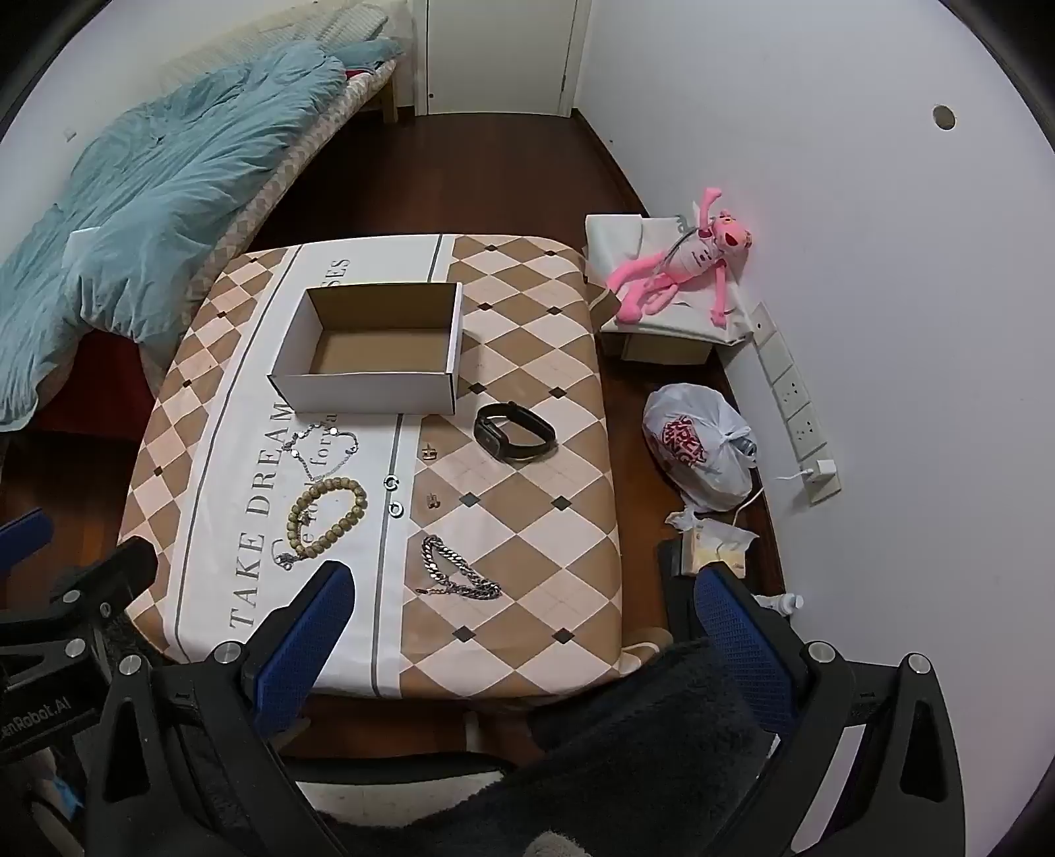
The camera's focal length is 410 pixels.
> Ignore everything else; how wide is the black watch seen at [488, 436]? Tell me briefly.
The black watch seen at [488, 436]: about 77 millimetres.
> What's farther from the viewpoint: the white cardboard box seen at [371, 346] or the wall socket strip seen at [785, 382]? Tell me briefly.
Looks like the wall socket strip.
